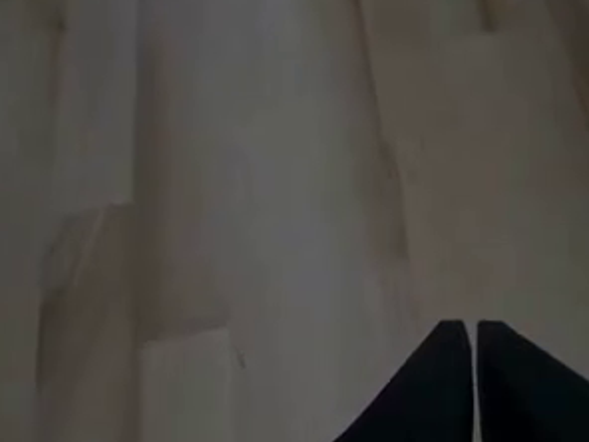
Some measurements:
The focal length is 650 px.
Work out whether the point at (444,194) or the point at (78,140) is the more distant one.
the point at (78,140)
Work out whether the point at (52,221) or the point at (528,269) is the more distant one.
the point at (52,221)
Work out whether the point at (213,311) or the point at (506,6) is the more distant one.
the point at (506,6)
